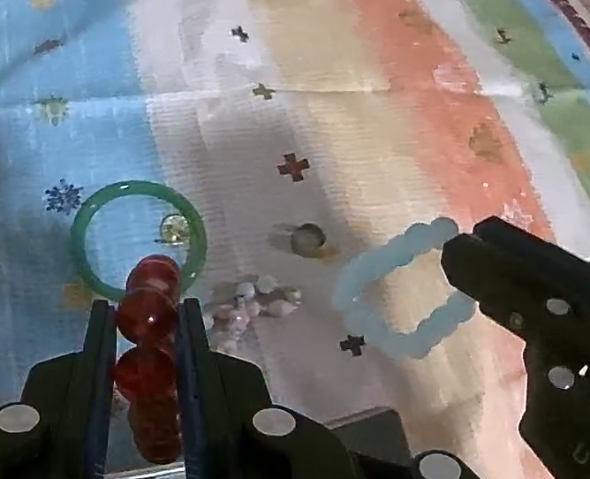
How much distance separates the camera from the small shiny trinket located at (175,229)? Roughly is fine. Reply in plain English.

30 cm.

Work out how far the spot at (238,99) is from the camera's viewpoint. Roughly is fine. Reply in plain English.

The depth is 35 cm.

Distance of the spot at (476,440) from the lens? Roughly is fine. Reply in plain English.

It's roughly 31 cm from the lens.

Is the spot at (47,300) farther from the camera than the spot at (152,229), or is it the other way around? Reply in plain English.

My answer is the spot at (152,229).

Camera-wise, the spot at (26,298) or the spot at (291,68), which is closer? Reply in plain English.

I'd say the spot at (26,298).

What's the z-distance of the spot at (325,333) from the camera? Roughly is fine. Reply in plain English.

Looks like 30 cm.

How far is the spot at (47,300) from the small shiny trinket located at (175,229)? Roughly is fine. Reply in plain English.

Around 8 cm, point to point.

